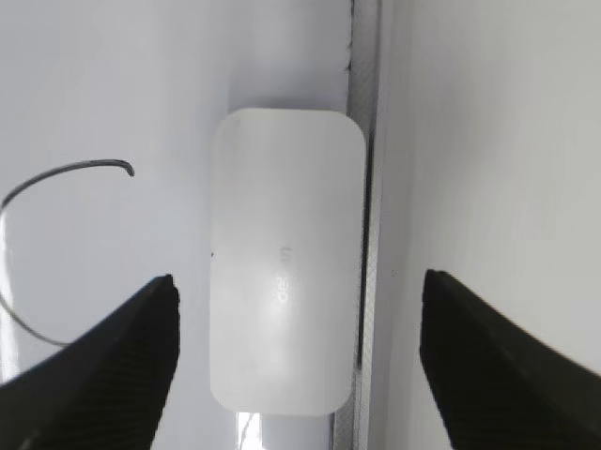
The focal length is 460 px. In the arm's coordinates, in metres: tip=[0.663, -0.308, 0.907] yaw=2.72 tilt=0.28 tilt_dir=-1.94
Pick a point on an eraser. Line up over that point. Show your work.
Eraser: at (286, 263)
Spot straight below the gripper: (297, 236)
Gap right in the picture ≈ -0.005 m
Gap up in the picture ≈ -0.012 m
Picture right, in the arm's axes = (cos(yaw), sin(yaw)) = (cos(2.72), sin(2.72)) = (-0.912, 0.409)
Picture up, in the arm's axes = (-sin(yaw), cos(yaw)) = (-0.409, -0.912)
Move = gap right × picture right + gap up × picture up = -0.005 × (-0.912, 0.409) + (-0.012) × (-0.409, -0.912) = (0.009, 0.009) m
New position = tip + move = (0.663, -0.308) + (0.009, 0.009) = (0.672, -0.299) m
Distance to move = √(0.009² + 0.009²) = 0.013 m
Lined up to begin with (within 0.02 m)? 0.013 < 0.02, so yes
